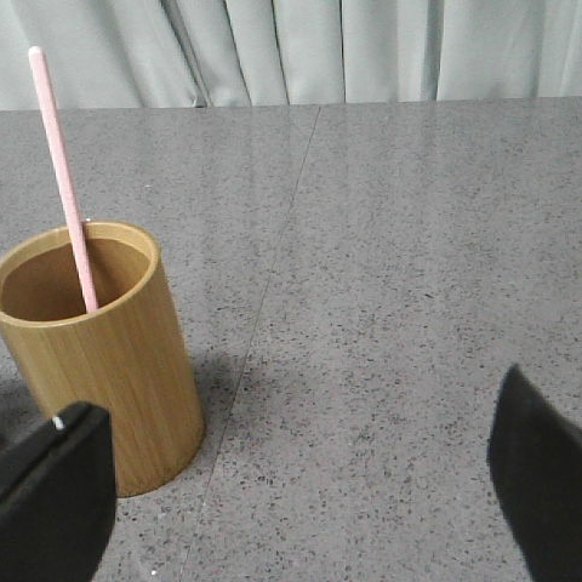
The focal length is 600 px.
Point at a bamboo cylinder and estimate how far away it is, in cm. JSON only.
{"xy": [118, 357], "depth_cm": 27.4}
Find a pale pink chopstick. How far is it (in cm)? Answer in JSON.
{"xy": [38, 60], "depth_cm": 28.9}
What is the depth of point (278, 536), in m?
0.306
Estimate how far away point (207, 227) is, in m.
0.541
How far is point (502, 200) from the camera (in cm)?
53.0
